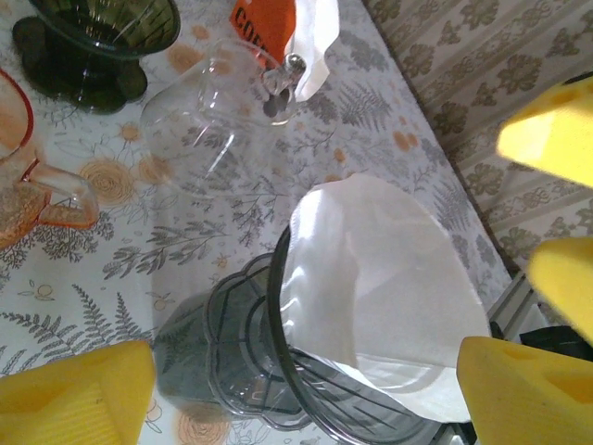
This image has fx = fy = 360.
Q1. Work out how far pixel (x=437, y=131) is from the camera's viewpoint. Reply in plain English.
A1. Judging by eye, pixel (x=437, y=131) is 75.3 centimetres from the camera.

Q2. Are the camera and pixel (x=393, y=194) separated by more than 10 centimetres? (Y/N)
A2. Y.

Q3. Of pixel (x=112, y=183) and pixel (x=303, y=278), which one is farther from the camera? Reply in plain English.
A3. Of pixel (x=303, y=278) and pixel (x=112, y=183), the camera is farther from pixel (x=112, y=183).

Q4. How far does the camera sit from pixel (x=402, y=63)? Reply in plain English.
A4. In camera coordinates, pixel (x=402, y=63) has a depth of 77.2 centimetres.

